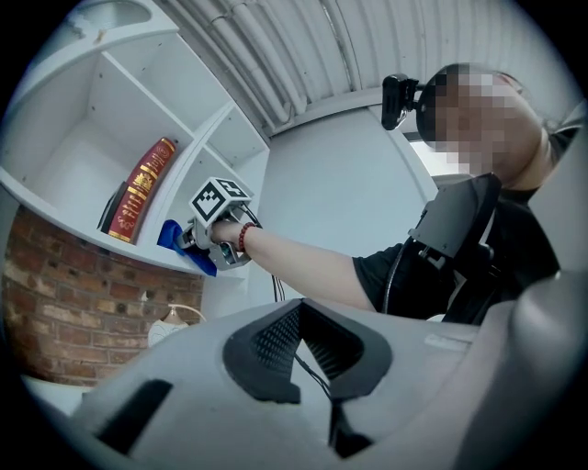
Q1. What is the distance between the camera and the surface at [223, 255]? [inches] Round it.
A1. 9 in

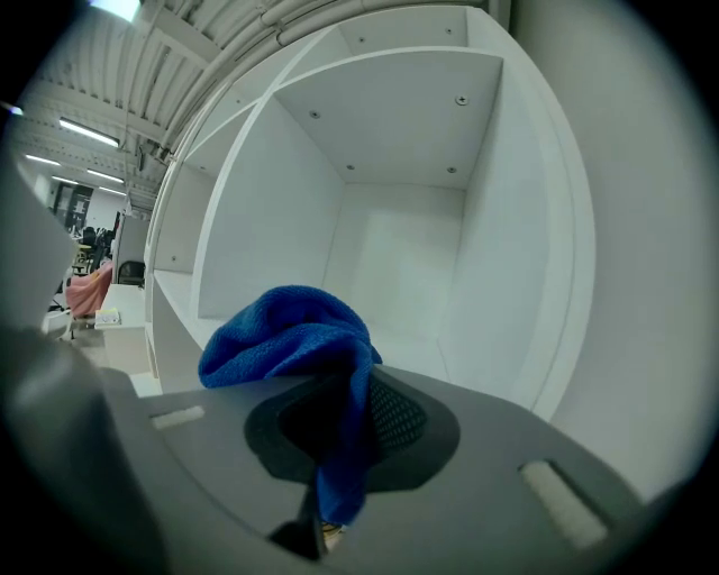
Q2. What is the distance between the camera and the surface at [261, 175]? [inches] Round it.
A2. 7 in

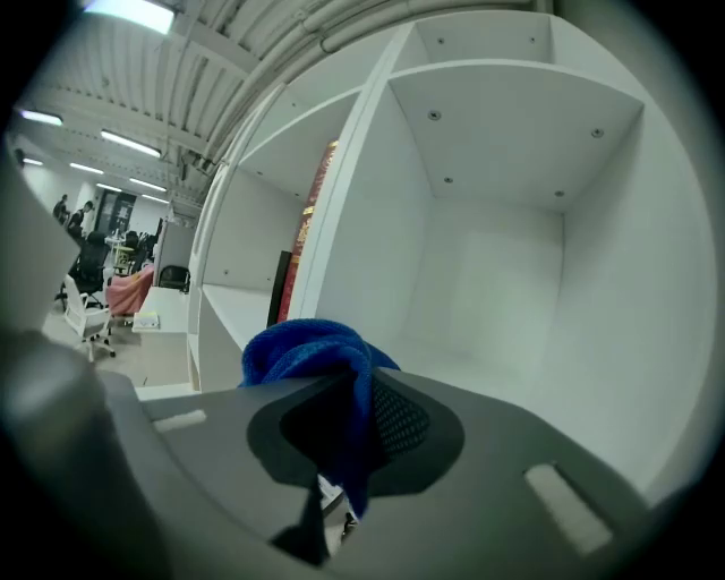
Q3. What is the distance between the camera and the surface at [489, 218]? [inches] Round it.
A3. 10 in

